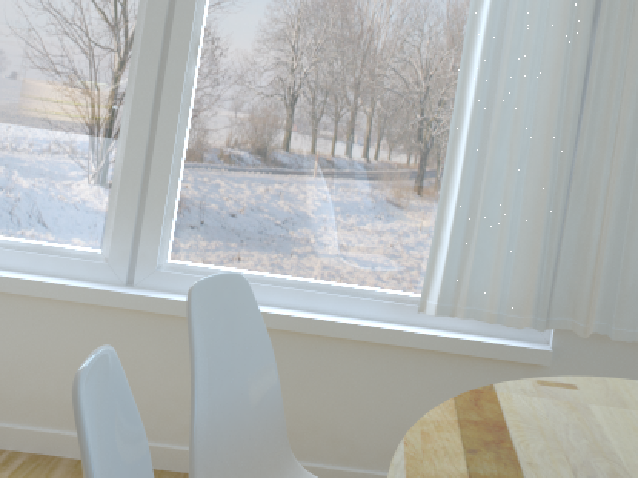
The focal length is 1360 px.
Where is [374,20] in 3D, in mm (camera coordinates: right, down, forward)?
(175, -705, 4378)

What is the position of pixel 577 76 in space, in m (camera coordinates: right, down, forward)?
(0.80, -0.50, 4.17)

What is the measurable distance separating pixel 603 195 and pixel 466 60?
609mm

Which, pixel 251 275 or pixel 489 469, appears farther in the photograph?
pixel 251 275

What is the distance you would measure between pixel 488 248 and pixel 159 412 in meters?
1.16

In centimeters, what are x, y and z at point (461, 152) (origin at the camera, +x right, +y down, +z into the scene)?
(45, -27, 426)

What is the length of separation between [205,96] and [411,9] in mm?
720

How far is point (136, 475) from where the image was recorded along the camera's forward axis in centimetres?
216

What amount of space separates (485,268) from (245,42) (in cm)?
106

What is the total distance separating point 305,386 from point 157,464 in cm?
52

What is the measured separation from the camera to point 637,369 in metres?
4.38

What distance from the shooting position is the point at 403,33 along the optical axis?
438 centimetres

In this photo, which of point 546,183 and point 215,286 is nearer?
point 215,286

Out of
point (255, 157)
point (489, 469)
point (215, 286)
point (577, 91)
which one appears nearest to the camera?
point (489, 469)

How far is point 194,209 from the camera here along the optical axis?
449cm

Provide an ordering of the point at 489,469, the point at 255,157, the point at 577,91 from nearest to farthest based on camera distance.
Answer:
the point at 489,469
the point at 577,91
the point at 255,157

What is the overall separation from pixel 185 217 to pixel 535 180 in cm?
114

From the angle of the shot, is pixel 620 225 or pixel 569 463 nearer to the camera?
pixel 569 463

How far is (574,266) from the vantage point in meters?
4.27

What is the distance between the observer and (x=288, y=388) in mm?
4448

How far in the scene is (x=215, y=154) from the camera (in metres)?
4.46

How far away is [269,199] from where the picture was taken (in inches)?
176

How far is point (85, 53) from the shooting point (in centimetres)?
444
